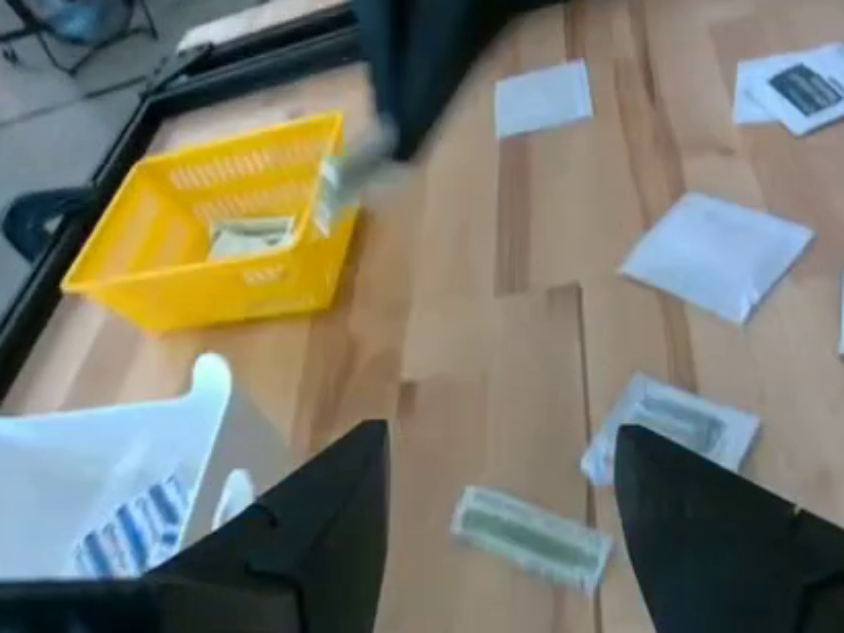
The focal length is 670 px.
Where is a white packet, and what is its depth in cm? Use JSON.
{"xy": [717, 249], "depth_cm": 30.0}
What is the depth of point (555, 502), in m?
0.252
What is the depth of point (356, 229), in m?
0.401
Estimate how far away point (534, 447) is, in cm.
27.0
